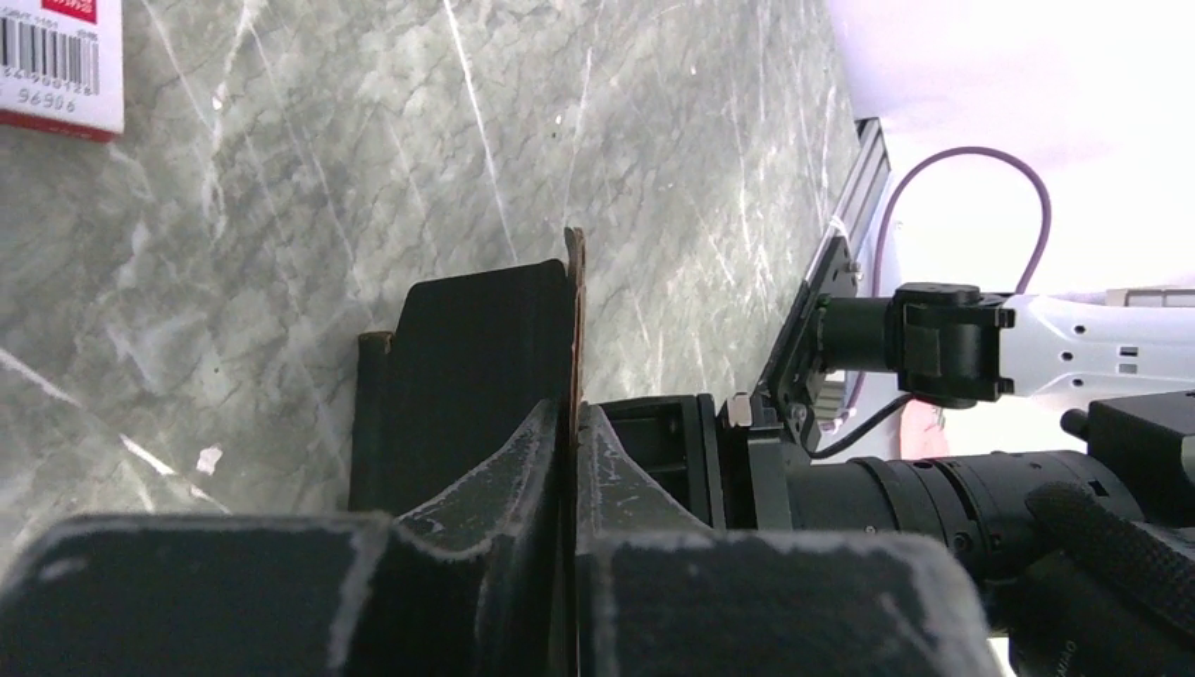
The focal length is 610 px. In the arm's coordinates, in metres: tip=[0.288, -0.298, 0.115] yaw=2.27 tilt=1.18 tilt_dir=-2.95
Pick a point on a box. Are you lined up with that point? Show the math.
Box: at (59, 34)
Spot straight below the gripper: (377, 399)
Error right in the picture ≈ -0.088 m
Error up in the picture ≈ 0.087 m
Picture right, in the arm's axes = (cos(yaw), sin(yaw)) = (cos(2.27), sin(2.27)) = (-0.644, 0.765)
Picture up, in the arm's axes = (-sin(yaw), cos(yaw)) = (-0.765, -0.644)
Move = error right * picture right + error up * picture up = -0.088 * (-0.644, 0.765) + 0.087 * (-0.765, -0.644) = (-0.010, -0.123) m
Target = tip + move = (0.288, -0.298) + (-0.010, -0.123) = (0.278, -0.421) m
Length of the move = sqrt((-0.010)^2 + (-0.123)^2) = 0.123 m
Lined up (within 0.02 m)? 0.123 >= 0.02, so no
